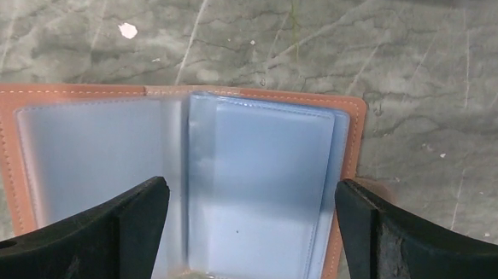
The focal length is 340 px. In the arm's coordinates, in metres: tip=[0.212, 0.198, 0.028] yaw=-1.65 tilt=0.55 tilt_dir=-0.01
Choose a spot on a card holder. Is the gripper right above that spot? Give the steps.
Card holder: pixel (237, 159)
Going straight down, the gripper lands at: (258, 178)
Offset right in the picture ≈ -0.010 m
Offset up in the picture ≈ 0.008 m
Picture right, in the arm's axes = (cos(yaw), sin(yaw)) = (cos(-1.65), sin(-1.65)) = (-0.079, -0.997)
Picture up, in the arm's axes = (-sin(yaw), cos(yaw)) = (0.997, -0.079)
Move = offset right · picture right + offset up · picture up = -0.010 · (-0.079, -0.997) + 0.008 · (0.997, -0.079) = (0.009, 0.009) m
Target = tip + move = (0.212, 0.198) + (0.009, 0.009) = (0.221, 0.207) m
Distance to move = √(0.009² + 0.009²) = 0.013 m
Lined up (within 0.02 m)? 0.013 < 0.02, so yes
